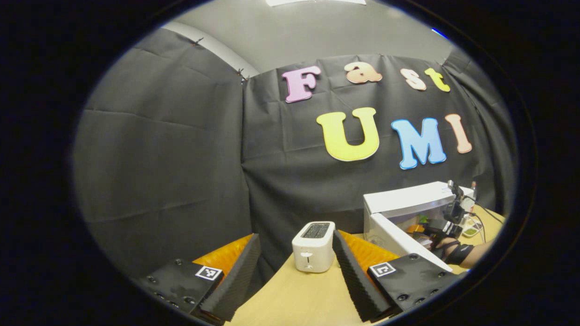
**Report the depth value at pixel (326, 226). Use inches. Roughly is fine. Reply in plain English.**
21 inches from the camera.

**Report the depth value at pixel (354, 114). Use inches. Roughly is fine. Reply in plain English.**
30 inches from the camera.

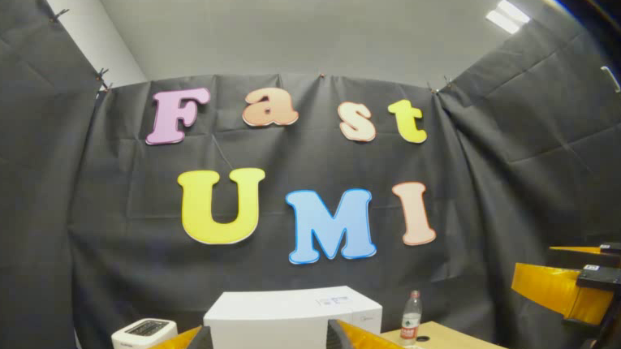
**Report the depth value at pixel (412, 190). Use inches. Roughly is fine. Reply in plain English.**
45 inches from the camera.

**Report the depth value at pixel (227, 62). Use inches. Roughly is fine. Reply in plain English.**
99 inches from the camera.

